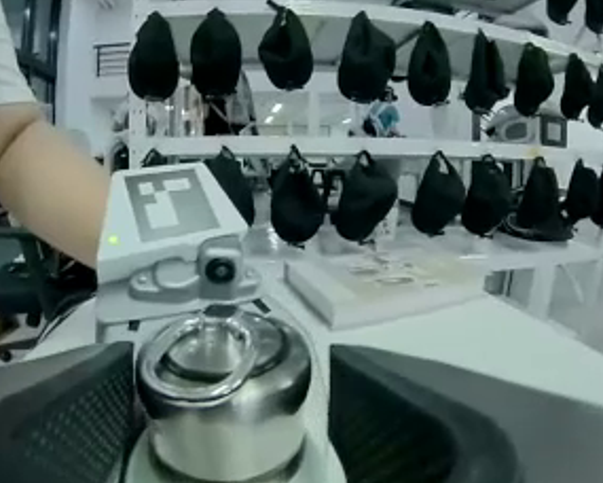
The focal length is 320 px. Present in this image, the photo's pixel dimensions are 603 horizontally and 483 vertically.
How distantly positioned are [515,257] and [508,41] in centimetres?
77.6

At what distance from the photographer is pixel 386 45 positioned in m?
0.778

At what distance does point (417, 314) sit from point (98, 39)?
7.163m

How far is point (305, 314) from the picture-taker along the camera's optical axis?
420 millimetres

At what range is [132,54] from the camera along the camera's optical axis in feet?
2.314

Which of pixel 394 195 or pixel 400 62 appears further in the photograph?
pixel 400 62

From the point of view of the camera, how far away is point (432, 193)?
3.124 feet

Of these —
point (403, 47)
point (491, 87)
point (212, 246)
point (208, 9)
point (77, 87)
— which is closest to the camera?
point (212, 246)

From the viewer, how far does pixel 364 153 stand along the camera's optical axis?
926mm

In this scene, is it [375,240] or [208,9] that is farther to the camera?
[375,240]

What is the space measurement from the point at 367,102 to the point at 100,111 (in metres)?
6.189

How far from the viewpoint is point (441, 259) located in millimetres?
535

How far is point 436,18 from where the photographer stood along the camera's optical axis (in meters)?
0.877

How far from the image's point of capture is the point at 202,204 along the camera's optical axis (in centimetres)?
19.1

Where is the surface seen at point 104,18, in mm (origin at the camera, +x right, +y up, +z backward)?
(-3808, 4433, -4588)

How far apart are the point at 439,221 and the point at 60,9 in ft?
22.359

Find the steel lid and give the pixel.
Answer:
(221, 395)

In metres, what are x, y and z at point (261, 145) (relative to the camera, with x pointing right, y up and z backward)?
(-0.110, 0.274, -0.880)
